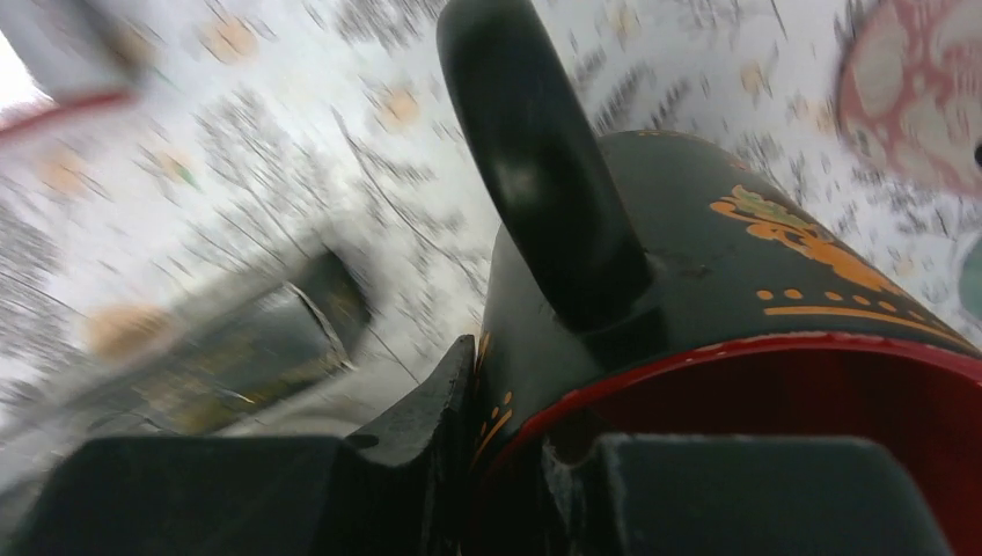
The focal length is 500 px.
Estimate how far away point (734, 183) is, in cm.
12.8
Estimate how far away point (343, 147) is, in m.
0.20
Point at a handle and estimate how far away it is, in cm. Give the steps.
Location: (517, 104)
Endpoints: (486, 183), (593, 134)
Span in pixels = √((593 - 486)² + (183 - 134)²) = 118 px
Real span ≈ 1.7 cm
Distance = focal length × real span / span in pixels = 500 × 1.7 / 118 = 7.2 cm
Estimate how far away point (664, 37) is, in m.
0.19
